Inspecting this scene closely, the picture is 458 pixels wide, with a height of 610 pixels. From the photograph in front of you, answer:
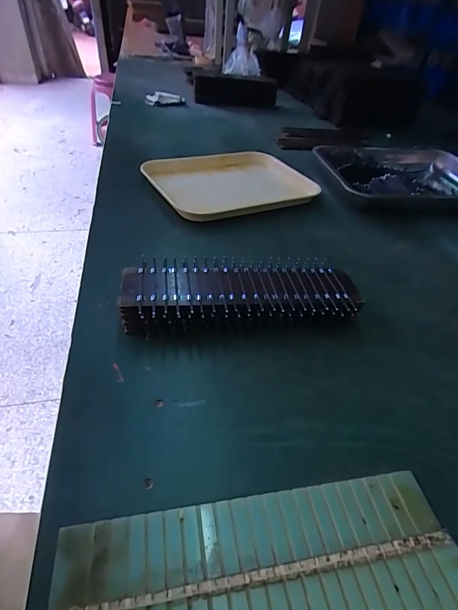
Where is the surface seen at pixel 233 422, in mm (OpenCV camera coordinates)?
(4, 105, 311)

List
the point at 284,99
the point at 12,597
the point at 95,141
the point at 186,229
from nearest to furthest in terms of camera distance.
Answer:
1. the point at 12,597
2. the point at 186,229
3. the point at 284,99
4. the point at 95,141

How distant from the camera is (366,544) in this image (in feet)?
0.795

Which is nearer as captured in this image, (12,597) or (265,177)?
(12,597)

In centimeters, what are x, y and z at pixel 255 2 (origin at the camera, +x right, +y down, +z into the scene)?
(9.5, -109.4, 125.4)

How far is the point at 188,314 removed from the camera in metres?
0.357

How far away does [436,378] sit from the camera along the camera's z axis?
0.372 m

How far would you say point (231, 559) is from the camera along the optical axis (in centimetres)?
23.0

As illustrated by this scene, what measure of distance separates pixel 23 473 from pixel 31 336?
1.691 ft

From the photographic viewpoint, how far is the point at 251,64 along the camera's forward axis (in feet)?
4.160

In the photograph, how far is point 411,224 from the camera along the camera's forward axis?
2.046ft

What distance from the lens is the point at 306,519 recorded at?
253 mm

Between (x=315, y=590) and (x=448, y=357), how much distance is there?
11.43 inches

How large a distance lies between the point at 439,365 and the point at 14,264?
5.760 ft

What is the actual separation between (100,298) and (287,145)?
70.1 cm

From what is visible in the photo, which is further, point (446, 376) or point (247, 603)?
point (446, 376)

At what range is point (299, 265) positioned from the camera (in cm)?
43.3

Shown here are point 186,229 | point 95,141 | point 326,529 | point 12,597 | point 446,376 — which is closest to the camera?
point 326,529

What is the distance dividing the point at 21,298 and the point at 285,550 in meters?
1.475

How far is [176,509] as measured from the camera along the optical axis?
0.818 ft

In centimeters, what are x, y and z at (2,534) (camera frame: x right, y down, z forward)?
(-23.9, 24.3, 36.7)

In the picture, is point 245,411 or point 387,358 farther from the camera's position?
point 387,358

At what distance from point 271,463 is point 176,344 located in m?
0.147
